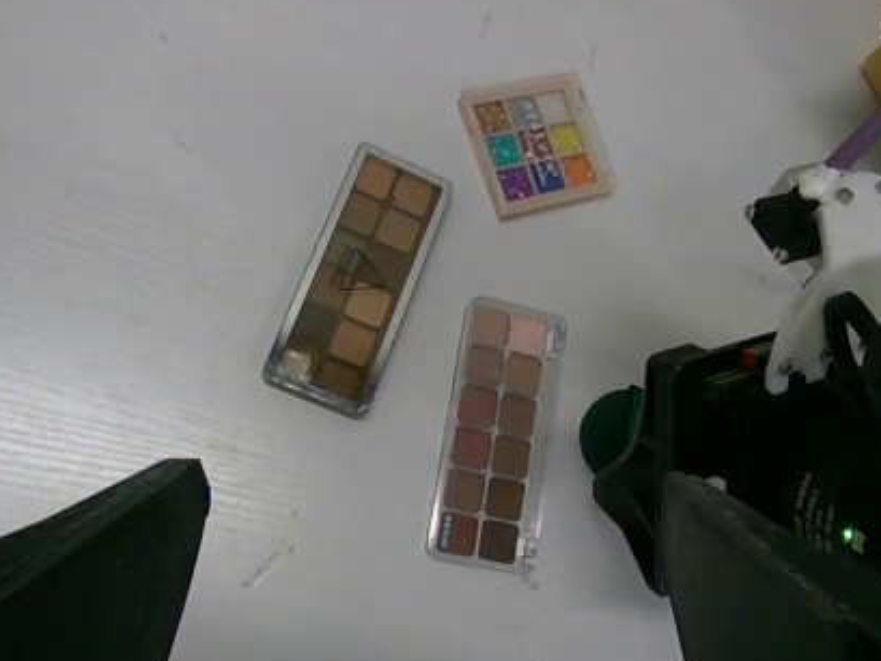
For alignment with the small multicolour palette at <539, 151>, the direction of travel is right.
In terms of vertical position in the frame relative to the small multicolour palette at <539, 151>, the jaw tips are further down.
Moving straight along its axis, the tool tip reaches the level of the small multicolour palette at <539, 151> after 0.306 m.
